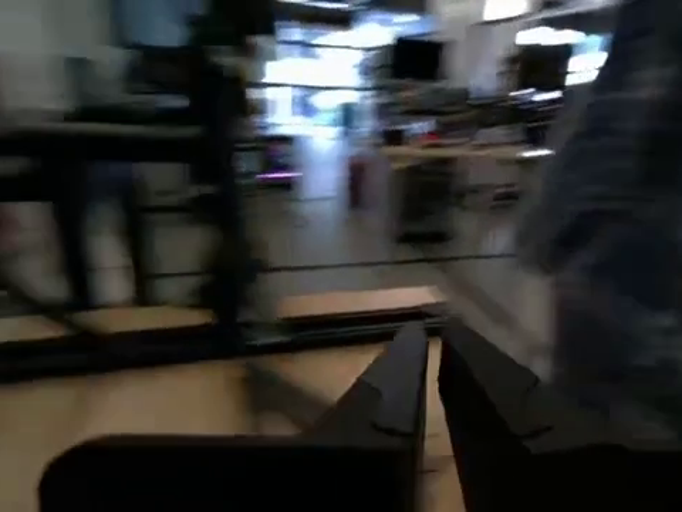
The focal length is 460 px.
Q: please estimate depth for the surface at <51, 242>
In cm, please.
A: I'd say 97 centimetres.
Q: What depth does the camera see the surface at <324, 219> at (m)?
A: It's about 3.62 metres away.
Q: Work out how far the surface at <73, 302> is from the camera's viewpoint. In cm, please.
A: Looks like 99 centimetres.
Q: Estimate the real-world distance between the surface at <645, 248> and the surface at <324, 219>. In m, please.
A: My estimate is 3.25 metres.
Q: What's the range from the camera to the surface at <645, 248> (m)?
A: That's 0.40 metres.
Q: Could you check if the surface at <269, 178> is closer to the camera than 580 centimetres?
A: Yes
